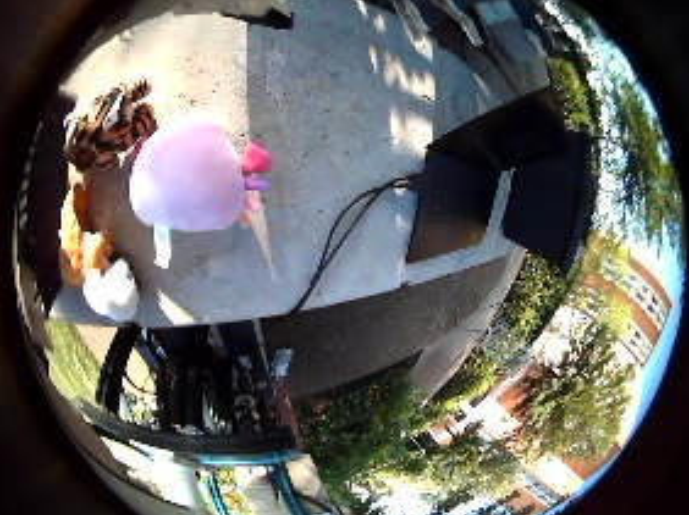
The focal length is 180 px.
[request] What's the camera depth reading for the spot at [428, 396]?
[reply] 402.1 cm
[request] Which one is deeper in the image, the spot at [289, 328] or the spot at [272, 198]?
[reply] The spot at [289, 328]
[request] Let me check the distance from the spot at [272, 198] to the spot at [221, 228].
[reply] 9.2 cm
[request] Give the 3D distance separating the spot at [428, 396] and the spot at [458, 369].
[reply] 107.8 cm
